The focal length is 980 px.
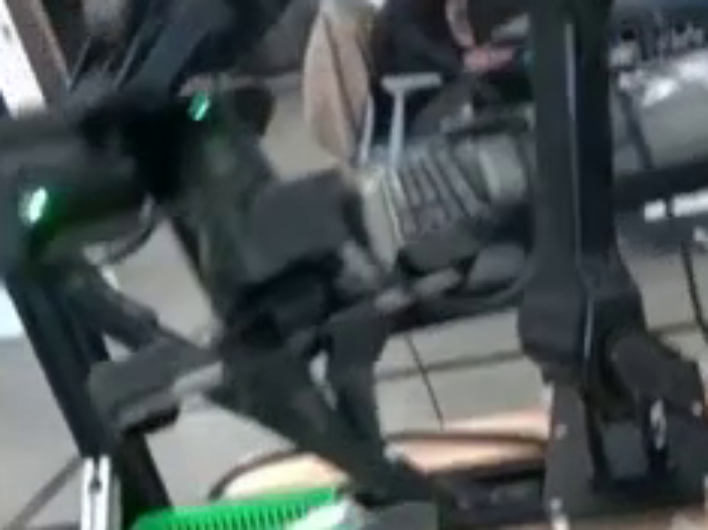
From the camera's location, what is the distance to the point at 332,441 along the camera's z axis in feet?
1.45

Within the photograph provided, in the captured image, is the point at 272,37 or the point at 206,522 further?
the point at 206,522

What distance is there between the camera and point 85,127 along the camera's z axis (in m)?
0.45

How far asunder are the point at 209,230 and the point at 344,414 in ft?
0.33

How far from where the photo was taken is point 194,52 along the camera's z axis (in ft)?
1.49

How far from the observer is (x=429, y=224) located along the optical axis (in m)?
1.17

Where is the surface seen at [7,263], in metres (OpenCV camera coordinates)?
(-0.142, 0.001, 0.451)

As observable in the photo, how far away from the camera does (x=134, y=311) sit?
699 millimetres

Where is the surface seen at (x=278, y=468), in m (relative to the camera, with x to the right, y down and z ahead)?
(-0.063, 0.177, 0.863)

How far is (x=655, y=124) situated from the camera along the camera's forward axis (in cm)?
112.2

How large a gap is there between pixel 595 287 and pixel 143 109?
0.972ft

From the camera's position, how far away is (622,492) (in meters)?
0.65

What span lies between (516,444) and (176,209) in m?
0.41

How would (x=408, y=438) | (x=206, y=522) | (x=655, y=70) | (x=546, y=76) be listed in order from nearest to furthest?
(x=546, y=76) → (x=206, y=522) → (x=408, y=438) → (x=655, y=70)

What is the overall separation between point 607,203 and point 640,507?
21.1 centimetres

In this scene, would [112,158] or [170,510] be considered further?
[170,510]

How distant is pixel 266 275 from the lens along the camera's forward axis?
16.98 inches

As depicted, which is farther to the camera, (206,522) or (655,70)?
(655,70)

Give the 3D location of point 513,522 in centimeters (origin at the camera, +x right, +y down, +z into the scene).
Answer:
(11.3, 18.4, 67.9)

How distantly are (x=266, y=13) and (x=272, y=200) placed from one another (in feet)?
0.33

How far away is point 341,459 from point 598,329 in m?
0.24

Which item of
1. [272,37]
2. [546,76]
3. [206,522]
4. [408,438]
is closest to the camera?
[272,37]

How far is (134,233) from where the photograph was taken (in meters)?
0.47
